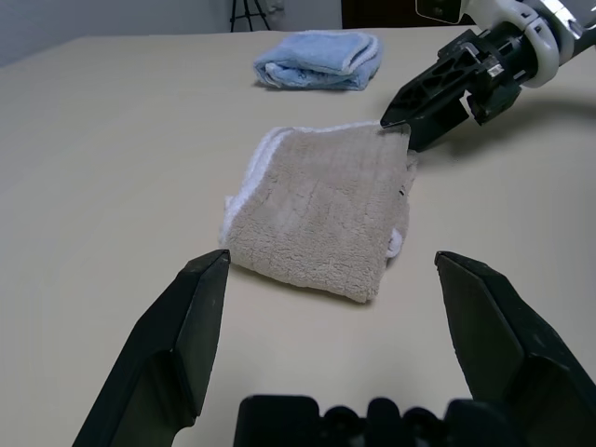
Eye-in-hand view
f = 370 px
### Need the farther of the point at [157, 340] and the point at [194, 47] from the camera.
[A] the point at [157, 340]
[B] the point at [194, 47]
B

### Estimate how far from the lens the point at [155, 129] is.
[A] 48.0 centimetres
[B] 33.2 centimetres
A

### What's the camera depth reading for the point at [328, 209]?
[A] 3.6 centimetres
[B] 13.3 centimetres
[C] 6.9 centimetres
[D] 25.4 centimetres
D

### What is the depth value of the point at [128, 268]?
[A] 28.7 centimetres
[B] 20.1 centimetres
A

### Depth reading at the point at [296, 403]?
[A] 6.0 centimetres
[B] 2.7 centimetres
A

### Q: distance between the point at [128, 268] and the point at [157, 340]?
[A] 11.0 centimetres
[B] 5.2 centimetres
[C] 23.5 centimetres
C

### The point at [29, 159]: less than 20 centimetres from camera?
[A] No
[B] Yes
A

